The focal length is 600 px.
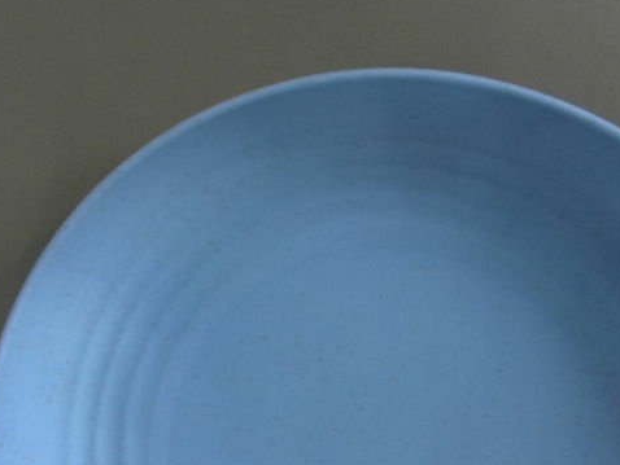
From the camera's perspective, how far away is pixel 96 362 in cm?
17.5

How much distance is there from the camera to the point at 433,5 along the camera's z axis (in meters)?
0.18

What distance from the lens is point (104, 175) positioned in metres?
0.20

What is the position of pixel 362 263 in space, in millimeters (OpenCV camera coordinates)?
(15, 9, 176)

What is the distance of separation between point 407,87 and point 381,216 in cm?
4.0

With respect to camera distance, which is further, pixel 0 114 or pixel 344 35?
pixel 0 114

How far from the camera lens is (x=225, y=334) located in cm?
18.3

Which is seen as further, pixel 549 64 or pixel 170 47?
pixel 170 47

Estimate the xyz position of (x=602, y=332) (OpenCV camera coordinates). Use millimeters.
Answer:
(80, 27, 161)

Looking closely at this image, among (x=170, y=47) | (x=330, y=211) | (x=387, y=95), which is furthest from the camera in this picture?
(x=170, y=47)

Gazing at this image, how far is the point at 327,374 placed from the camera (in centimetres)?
17.7

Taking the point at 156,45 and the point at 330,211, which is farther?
the point at 156,45

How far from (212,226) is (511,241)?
0.09 m

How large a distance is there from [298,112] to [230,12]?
56 millimetres

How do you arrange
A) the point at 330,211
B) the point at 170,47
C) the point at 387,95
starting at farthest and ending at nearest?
the point at 170,47 → the point at 330,211 → the point at 387,95

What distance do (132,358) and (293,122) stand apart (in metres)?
0.08

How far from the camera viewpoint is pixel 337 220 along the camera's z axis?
17.5 cm

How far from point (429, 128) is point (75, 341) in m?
0.11

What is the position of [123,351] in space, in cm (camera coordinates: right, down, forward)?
(-5.4, 3.5, 17.8)

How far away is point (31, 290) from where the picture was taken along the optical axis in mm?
163

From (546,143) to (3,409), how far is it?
15.8 cm

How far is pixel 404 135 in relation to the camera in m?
0.16

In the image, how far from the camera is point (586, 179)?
0.15m
